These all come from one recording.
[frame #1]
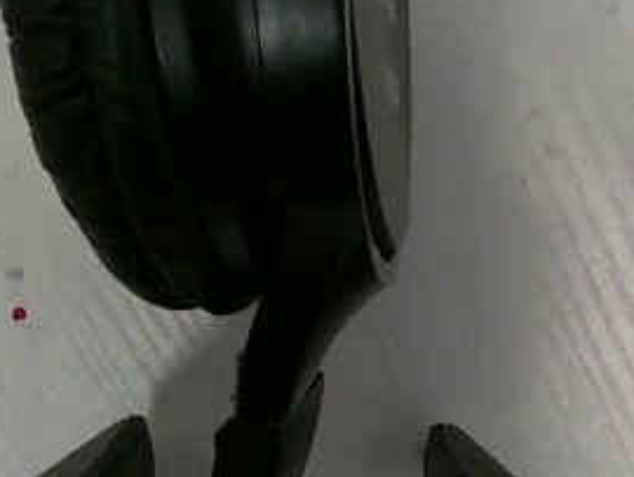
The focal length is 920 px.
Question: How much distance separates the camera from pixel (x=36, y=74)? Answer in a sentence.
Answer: Relative to the camera, pixel (x=36, y=74) sits at a depth of 8.4 cm.

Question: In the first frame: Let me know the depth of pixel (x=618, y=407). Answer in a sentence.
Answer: The camera's distance to pixel (x=618, y=407) comes out to 14.2 cm.

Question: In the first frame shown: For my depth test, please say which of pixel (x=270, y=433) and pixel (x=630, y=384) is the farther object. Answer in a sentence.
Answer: When pixel (x=270, y=433) and pixel (x=630, y=384) are compared by camera distance, the farther is pixel (x=630, y=384).

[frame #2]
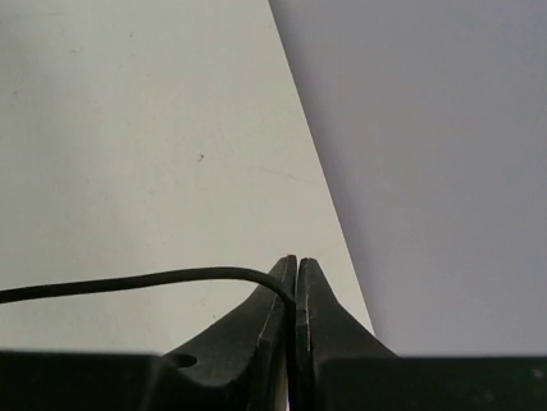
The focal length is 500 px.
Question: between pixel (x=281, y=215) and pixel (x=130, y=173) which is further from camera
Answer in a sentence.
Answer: When pixel (x=281, y=215) and pixel (x=130, y=173) are compared by camera distance, the farther is pixel (x=281, y=215).

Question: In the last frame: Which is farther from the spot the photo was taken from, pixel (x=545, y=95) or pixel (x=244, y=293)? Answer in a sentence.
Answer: Between pixel (x=545, y=95) and pixel (x=244, y=293), the greater distance from the camera belongs to pixel (x=244, y=293).

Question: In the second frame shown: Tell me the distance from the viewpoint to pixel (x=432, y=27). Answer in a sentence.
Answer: The camera sees pixel (x=432, y=27) at a depth of 48.6 cm.

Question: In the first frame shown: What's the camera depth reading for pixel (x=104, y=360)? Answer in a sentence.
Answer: In camera coordinates, pixel (x=104, y=360) has a depth of 15.2 cm.

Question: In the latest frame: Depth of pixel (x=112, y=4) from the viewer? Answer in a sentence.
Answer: The distance from the camera to pixel (x=112, y=4) is 46.4 cm.

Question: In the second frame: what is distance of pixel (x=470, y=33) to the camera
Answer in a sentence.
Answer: The z-distance from the camera to pixel (x=470, y=33) is 46.1 cm.

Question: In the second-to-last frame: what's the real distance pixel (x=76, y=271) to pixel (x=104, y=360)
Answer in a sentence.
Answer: From pixel (x=76, y=271) to pixel (x=104, y=360) it is 1.5 cm.

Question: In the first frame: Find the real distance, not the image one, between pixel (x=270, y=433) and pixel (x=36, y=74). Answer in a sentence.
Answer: The vector from pixel (x=270, y=433) to pixel (x=36, y=74) has a length of 4.5 cm.

